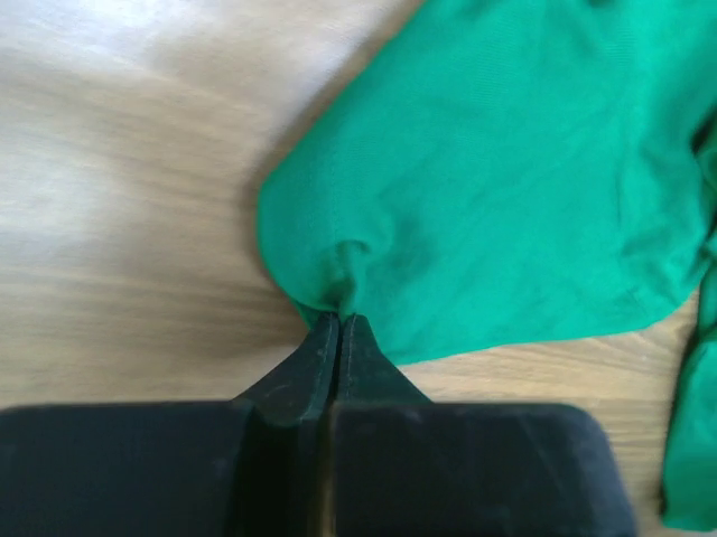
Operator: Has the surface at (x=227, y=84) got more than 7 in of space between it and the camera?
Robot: no
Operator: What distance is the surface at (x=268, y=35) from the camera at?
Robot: 0.112 m
